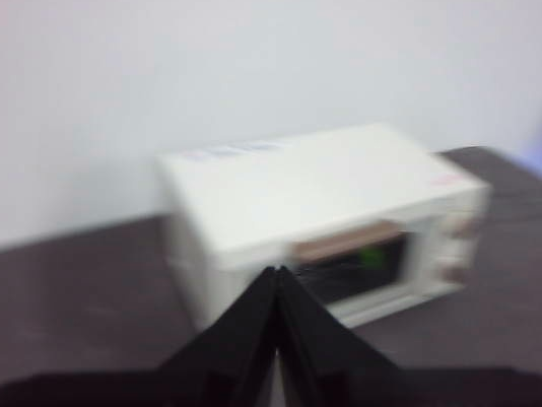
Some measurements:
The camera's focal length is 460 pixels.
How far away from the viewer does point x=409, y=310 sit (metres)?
0.679 metres
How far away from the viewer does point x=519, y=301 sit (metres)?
0.702 metres
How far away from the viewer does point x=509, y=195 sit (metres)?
0.959 metres
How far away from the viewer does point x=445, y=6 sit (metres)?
0.890 metres
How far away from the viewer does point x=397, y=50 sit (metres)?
0.896 metres
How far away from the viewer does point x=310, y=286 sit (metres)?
0.579 metres
